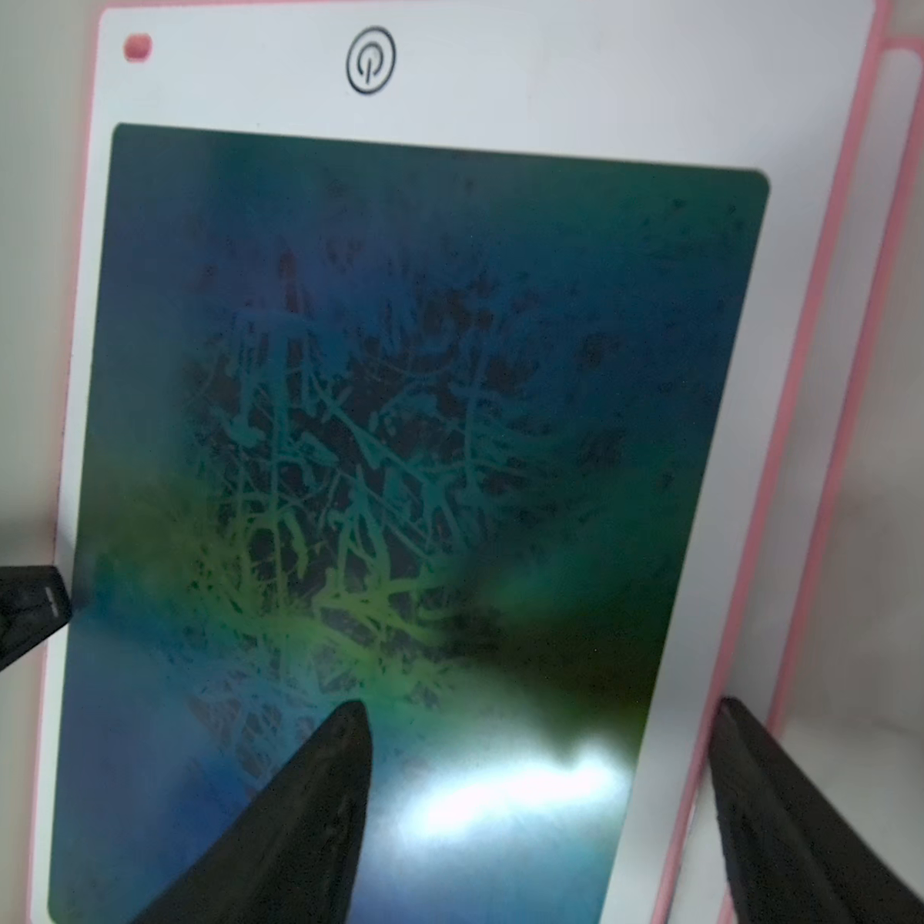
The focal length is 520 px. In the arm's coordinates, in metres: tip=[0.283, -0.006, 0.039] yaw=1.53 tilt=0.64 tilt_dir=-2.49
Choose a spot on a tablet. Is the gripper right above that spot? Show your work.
Tablet: at (456, 239)
Spot straight below the gripper: (557, 725)
Offset right in the image ≈ -0.020 m
Offset up in the image ≈ 0.089 m
Image right, in the arm's axes = (cos(yaw), sin(yaw)) = (cos(1.53), sin(1.53)) = (0.041, 0.999)
Image up, in the arm's axes = (-sin(yaw), cos(yaw)) = (-0.999, 0.041)
Move = offset right · image right + offset up · image up = -0.020 · (0.041, 0.999) + 0.089 · (-0.999, 0.041) = (-0.090, -0.016) m
New position = tip + move = (0.283, -0.006) + (-0.090, -0.016) = (0.193, -0.022) m
Distance to move = √((-0.090)² + (-0.016)²) = 0.091 m
Lined up (within 0.02 m)? 0.091 ≥ 0.02, so no
